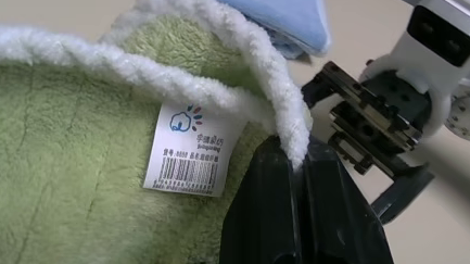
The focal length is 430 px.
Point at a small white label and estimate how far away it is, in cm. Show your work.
Location: (193, 149)
Endpoints: (186, 192), (204, 109)
Size in the image = √((204 - 186)² + (192 - 109)²) = 85 px
Real size ≈ 2.8 cm
Depth = focal length × real size / size in the image = 430 × 2.8 / 85 = 14.2 cm
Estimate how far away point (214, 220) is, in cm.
13.9
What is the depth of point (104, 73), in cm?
13.6
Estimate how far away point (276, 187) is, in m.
0.093
